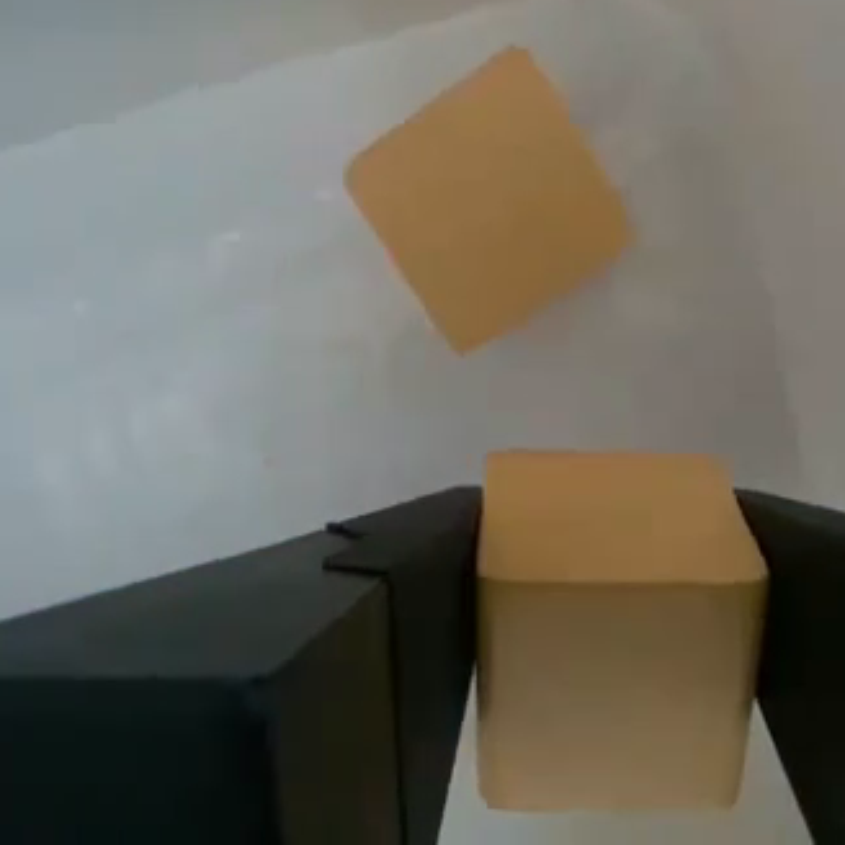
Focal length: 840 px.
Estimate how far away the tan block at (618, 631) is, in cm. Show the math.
Actual span ~ 3.0 cm
Endpoints: (480, 631), (761, 631)
Apparent span = 761 - 480 = 281 px
Distance from the camera = focal length * actual span / apparent span = 840 * 3.0 / 281 = 9.0 cm
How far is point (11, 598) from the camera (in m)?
0.15
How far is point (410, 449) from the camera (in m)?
0.15
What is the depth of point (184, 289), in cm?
14.3
